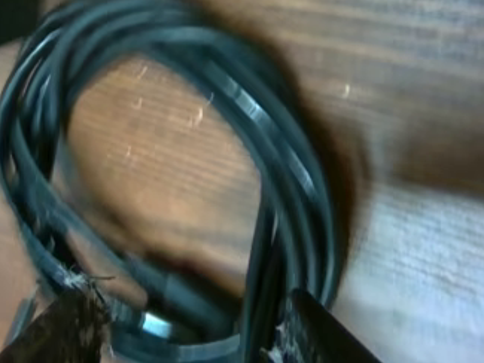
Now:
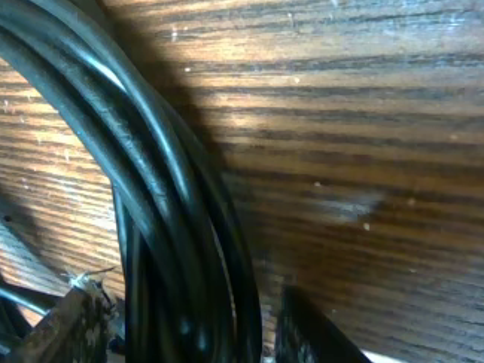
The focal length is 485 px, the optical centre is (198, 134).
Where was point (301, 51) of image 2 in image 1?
out of view
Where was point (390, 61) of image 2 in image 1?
out of view
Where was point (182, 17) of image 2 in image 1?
out of view
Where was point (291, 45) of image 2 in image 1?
out of view
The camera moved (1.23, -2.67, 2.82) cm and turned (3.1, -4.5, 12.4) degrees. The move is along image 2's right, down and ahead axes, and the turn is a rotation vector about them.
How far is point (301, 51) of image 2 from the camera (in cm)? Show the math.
Match in image 1: out of view, so can't triangulate
Depth ≈ 7.3 cm
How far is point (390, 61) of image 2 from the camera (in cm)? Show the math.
Match in image 1: out of view, so can't triangulate
Depth ≈ 6.6 cm
